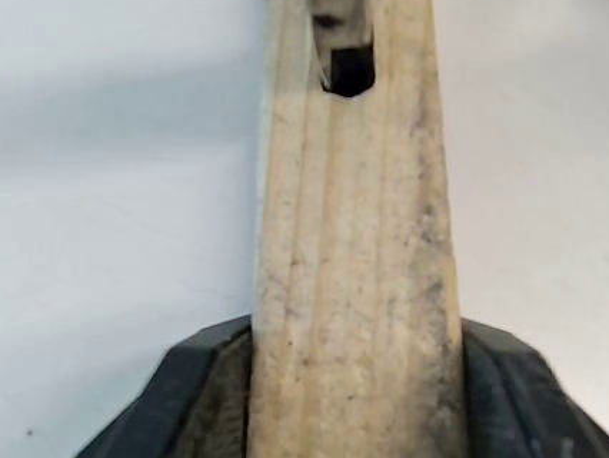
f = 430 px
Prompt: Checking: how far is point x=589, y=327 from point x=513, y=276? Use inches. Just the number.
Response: 0.9

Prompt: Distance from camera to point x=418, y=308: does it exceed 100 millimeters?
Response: no

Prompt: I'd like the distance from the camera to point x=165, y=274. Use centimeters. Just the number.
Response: 10.8

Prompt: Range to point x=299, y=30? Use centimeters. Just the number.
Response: 10.3

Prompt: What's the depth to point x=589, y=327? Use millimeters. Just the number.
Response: 99

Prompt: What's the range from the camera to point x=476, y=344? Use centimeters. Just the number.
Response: 7.1

